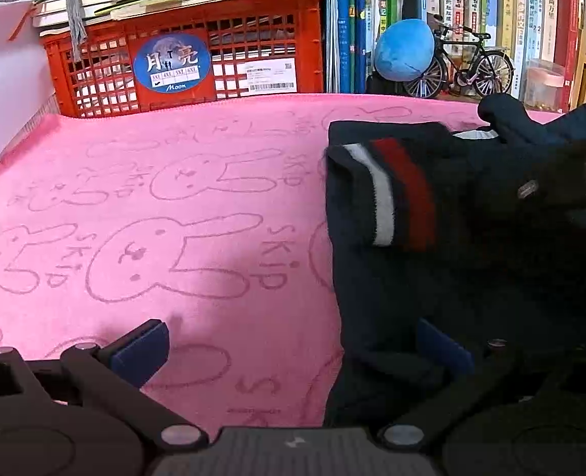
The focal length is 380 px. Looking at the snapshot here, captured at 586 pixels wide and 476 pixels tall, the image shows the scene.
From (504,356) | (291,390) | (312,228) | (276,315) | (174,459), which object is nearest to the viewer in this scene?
(174,459)

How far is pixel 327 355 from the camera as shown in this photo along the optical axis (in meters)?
0.148

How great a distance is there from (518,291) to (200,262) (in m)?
0.161

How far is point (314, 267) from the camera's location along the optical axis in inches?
7.48

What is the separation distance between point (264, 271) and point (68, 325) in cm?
10.6

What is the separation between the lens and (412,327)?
145 millimetres

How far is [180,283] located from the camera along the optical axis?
0.614 feet

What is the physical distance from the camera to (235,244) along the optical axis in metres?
0.210

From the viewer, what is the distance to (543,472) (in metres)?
0.042

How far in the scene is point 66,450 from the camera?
4.9 cm

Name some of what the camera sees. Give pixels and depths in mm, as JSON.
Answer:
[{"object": "small model bicycle", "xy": [474, 65], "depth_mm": 407}, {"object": "dark navy garment", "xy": [525, 279], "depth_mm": 159}, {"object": "blue ball-like toy", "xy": [403, 50], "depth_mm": 357}, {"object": "red plastic crate", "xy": [189, 60], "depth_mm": 403}, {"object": "pink towel", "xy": [118, 218], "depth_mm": 240}]

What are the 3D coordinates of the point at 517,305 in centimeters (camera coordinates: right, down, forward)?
(10.3, 3.1, 15.1)

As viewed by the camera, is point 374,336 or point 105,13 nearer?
point 374,336

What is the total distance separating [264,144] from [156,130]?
138 millimetres

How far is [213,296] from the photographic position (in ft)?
0.587

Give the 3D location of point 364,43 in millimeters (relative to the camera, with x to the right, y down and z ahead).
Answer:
(82, -223, 392)

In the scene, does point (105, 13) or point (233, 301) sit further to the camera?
point (105, 13)

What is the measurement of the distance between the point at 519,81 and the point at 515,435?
0.520m
